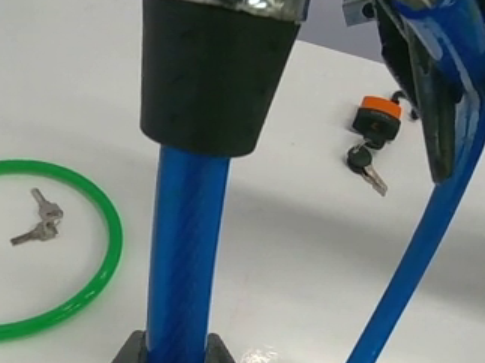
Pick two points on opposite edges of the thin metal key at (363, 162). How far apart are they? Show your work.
True size: about 5.2 cm
Edge pixels: (350, 149), (387, 186)
Apparent size = sqrt((387 - 350)^2 + (186 - 149)^2) = 52 px
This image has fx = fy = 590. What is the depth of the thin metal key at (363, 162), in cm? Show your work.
Depth = focal length * true size / apparent size = 590 * 5.2 / 52 = 59.0 cm
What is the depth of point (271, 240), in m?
0.528
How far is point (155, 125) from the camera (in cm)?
9.3
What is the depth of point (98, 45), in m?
0.657
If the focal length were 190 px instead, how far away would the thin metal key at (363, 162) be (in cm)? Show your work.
Depth = focal length * true size / apparent size = 190 * 5.2 / 52 = 19.0 cm
